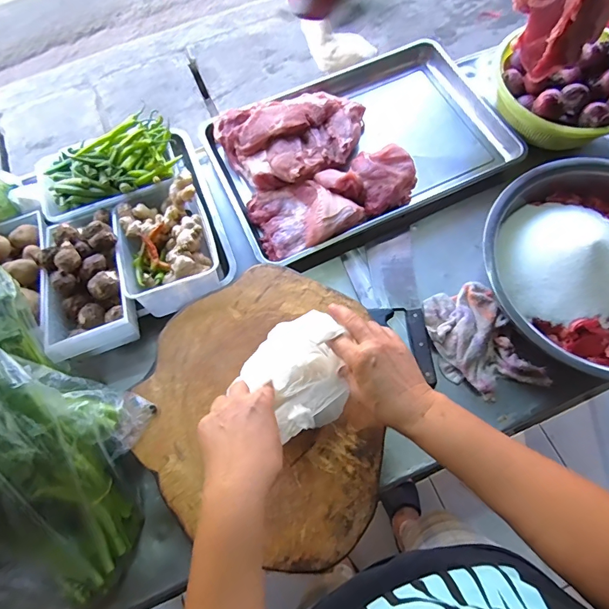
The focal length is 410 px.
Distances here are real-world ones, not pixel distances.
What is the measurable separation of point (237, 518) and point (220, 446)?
64 mm

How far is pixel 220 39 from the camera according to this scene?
2.018 metres

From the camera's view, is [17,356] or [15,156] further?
[15,156]

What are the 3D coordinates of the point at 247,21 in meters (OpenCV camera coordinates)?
(-0.282, -1.405, 2.015)

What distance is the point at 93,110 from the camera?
221.2cm

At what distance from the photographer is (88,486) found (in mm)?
548

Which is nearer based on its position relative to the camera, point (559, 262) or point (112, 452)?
point (112, 452)

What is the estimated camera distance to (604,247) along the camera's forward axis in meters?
0.624

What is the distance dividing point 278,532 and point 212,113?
1.904 metres

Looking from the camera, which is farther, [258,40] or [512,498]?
[258,40]

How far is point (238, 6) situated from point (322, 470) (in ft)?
7.686

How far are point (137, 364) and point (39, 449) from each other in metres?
0.246

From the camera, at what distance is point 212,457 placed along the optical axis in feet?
1.195

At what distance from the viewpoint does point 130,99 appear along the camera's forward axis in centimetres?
200.4

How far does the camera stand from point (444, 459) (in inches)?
15.17

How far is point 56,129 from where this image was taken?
2135 mm

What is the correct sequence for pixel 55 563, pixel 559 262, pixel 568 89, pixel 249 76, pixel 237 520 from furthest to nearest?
pixel 249 76
pixel 568 89
pixel 559 262
pixel 55 563
pixel 237 520

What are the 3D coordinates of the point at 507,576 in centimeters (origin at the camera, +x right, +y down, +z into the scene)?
(15.8, 21.1, 31.5)

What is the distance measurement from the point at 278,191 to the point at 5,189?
0.518 meters

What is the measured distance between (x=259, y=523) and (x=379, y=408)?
0.156 m

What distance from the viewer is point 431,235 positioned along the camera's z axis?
2.632 feet

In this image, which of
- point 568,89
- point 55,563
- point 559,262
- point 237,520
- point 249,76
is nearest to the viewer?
point 237,520

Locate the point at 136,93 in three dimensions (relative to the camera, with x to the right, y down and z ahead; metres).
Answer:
(-0.826, -1.043, 2.004)
